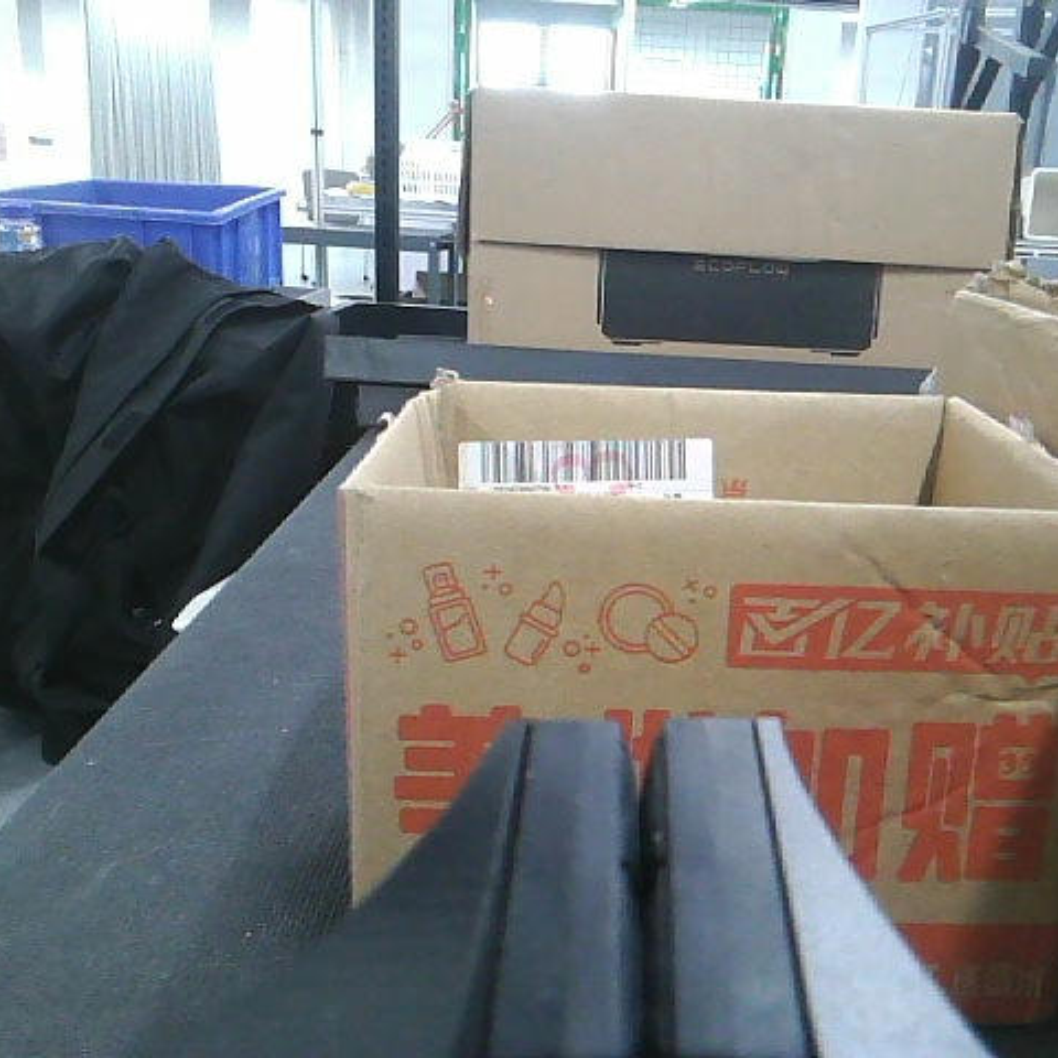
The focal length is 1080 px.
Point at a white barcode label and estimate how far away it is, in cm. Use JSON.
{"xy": [585, 461], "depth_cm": 40.7}
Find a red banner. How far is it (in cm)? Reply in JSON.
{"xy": [907, 635], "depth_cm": 27.2}
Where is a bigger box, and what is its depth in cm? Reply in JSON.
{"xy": [732, 166], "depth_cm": 91.0}
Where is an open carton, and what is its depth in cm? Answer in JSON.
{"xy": [732, 662], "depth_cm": 27.3}
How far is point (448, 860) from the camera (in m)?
0.08
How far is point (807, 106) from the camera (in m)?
0.93
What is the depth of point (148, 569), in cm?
108.7
